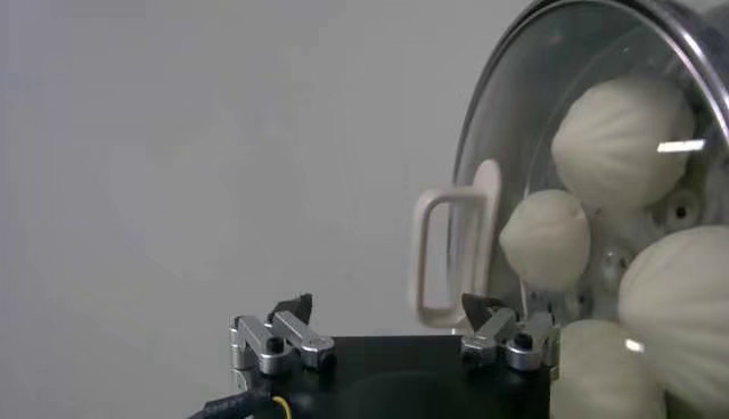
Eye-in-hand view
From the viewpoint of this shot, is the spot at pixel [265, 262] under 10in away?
No.
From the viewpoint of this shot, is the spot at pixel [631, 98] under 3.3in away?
No.
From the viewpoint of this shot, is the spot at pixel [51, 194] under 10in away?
No.
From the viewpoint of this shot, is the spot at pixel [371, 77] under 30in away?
Yes.
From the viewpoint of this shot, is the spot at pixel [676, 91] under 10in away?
Yes.
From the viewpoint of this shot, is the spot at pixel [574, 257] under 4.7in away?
No.
